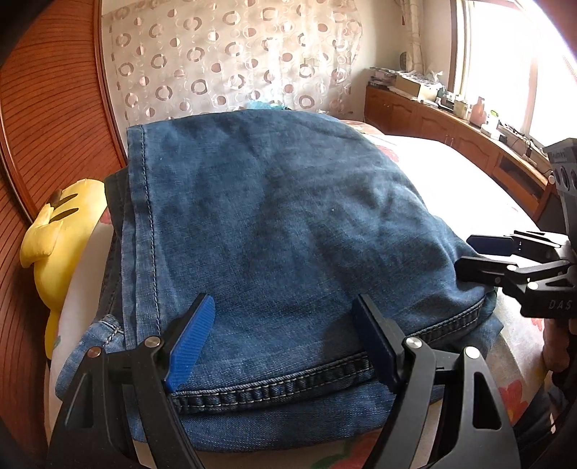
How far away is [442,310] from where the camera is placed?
0.098 m

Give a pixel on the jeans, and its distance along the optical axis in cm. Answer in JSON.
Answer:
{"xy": [274, 231], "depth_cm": 12.8}

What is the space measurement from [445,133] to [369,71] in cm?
109.6

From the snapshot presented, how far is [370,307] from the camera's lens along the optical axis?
94 millimetres

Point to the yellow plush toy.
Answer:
[54, 249]

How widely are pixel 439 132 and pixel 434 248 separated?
169.2 centimetres

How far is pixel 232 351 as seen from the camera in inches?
3.74

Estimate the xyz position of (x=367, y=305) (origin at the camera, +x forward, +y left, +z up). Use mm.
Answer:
(96, -39, -28)

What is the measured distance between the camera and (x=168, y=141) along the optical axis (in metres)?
0.154

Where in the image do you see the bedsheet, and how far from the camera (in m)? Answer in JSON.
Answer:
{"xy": [451, 173], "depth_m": 0.295}

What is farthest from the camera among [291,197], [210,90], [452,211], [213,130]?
[210,90]

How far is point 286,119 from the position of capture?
18.3 centimetres

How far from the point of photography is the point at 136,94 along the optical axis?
1.328m

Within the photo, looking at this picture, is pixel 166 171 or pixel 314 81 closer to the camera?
pixel 166 171

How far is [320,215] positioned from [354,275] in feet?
0.135

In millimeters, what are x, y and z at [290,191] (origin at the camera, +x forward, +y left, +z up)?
(143, -5, 34)

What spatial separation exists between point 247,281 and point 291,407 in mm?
67

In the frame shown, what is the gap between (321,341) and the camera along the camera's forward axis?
0.098 m

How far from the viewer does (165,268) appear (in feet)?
0.371

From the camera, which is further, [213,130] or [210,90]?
[210,90]
